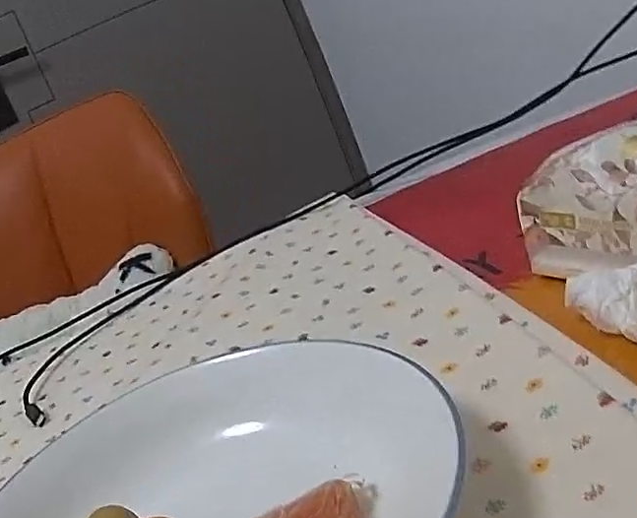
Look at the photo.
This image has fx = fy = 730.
Prompt: Which is further off, the surface at (333, 78) or the surface at (608, 151)?
Response: surface at (333, 78)

Prompt: 100 inches: is the surface at (131, 34) farther than that from the camera? Return a boolean.
Response: false

Prompt: What is the depth value of the surface at (504, 30) (inches)? Roughly is fine. Number only.
Response: 43

Prompt: If you stretched a string from the surface at (200, 328) straight to the surface at (513, 256), how long would it be (inches)? Roughly is fine. Number only.
Response: 8

Prompt: Quick check: how far is the surface at (364, 171) from the surface at (333, 78) (inches)? Roughly is fine. Number only.
Response: 10

Prompt: How far does the surface at (364, 171) lie from the point of view of this shot (inches)? Roughly is fine. Number only.
Response: 75

Prompt: I want to know how far the surface at (200, 328) is from the camera. [inches] Roughly is fine. Number only.
Response: 19

